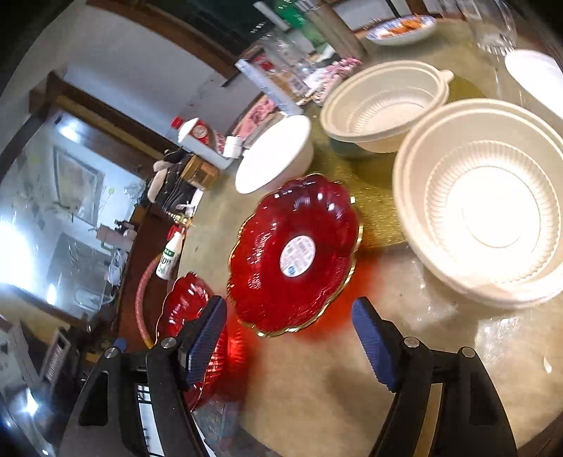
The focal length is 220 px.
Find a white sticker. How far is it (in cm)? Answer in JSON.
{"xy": [295, 256], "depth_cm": 22.0}
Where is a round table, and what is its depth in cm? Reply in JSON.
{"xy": [316, 379], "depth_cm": 18.4}
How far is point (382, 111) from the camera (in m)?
0.220
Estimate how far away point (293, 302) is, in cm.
19.1
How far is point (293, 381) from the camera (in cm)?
19.8
